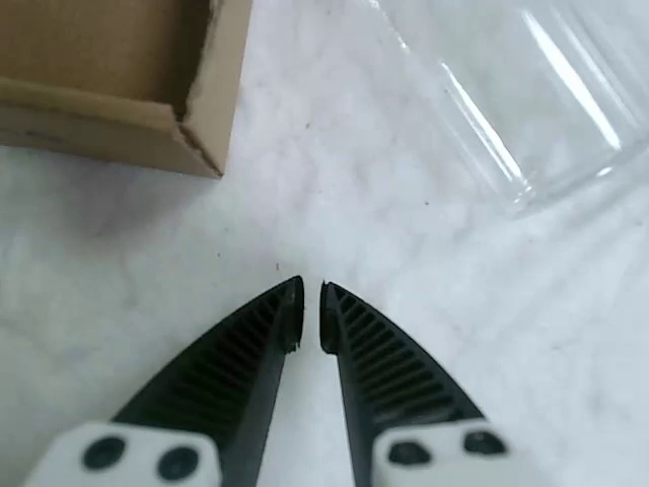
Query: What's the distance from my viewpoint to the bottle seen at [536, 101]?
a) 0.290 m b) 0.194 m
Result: b) 0.194 m
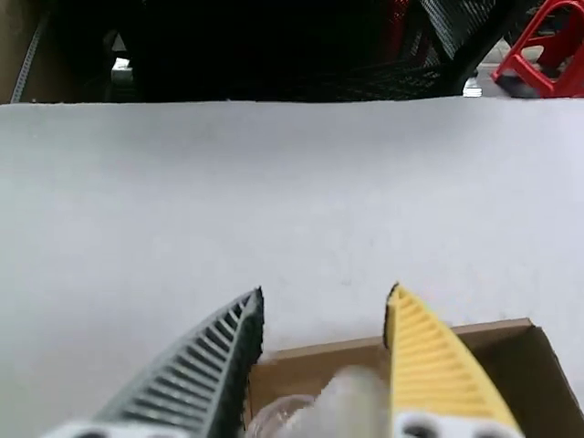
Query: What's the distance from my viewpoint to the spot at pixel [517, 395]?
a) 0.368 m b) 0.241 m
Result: b) 0.241 m
